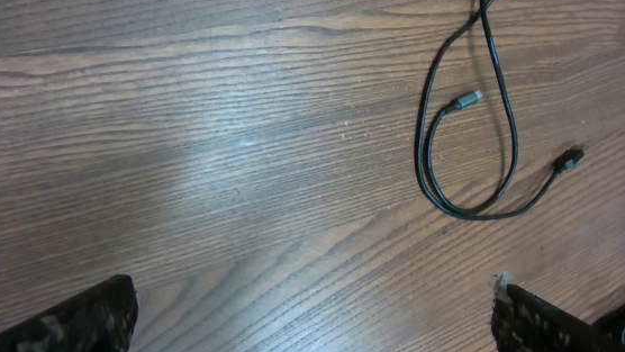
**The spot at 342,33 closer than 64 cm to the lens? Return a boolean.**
True

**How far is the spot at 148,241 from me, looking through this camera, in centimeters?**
24.8 cm

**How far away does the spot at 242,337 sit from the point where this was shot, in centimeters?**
27.3 cm

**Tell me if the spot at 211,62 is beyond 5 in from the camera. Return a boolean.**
True

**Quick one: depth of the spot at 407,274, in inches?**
12.6 in

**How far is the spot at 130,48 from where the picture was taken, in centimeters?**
23.8 cm

